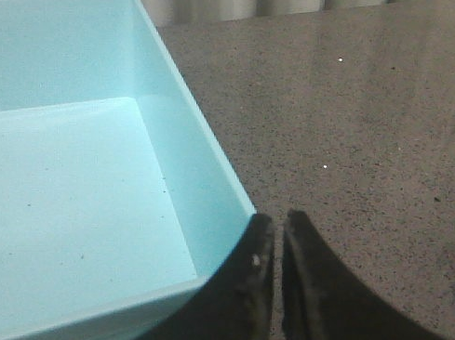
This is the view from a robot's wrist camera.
tool tip to the box at pixel (114,202) (cm) = 23.6
